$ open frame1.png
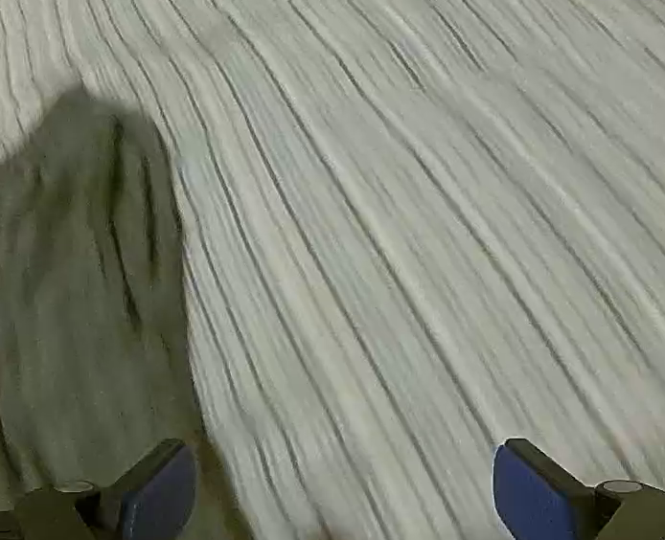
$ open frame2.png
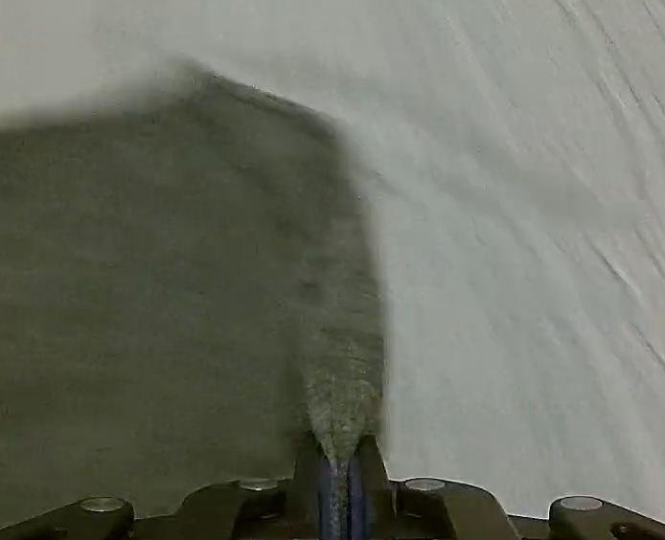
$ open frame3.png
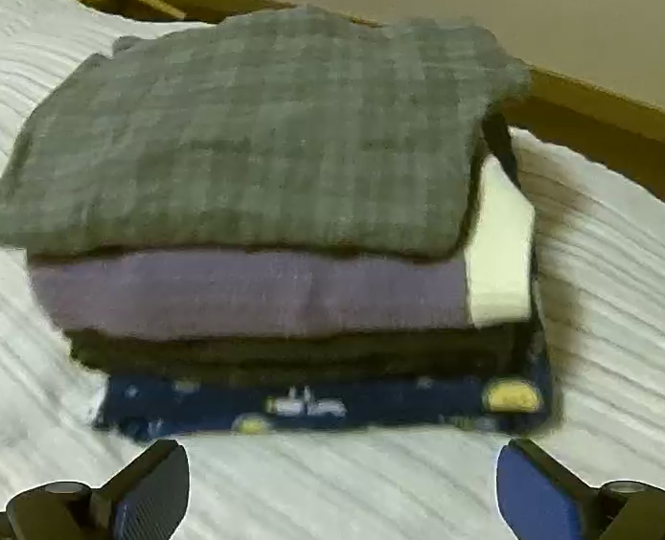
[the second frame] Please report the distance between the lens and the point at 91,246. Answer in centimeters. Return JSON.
{"estimate_cm": 22.6}
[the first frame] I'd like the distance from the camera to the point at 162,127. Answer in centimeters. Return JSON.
{"estimate_cm": 32.6}
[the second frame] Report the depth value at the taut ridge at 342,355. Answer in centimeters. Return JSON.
{"estimate_cm": 22.4}
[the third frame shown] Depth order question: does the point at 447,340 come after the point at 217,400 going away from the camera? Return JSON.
{"estimate": false}
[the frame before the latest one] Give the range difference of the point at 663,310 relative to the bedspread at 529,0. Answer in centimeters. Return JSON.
{"estimate_cm": -11.3}
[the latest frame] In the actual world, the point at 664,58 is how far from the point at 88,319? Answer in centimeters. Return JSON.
{"estimate_cm": 133.3}
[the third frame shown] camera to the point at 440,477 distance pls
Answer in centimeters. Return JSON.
{"estimate_cm": 43.1}
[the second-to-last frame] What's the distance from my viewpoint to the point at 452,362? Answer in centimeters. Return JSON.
{"estimate_cm": 25.6}
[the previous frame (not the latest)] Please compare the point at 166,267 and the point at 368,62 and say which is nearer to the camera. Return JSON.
{"estimate": "point at 166,267"}
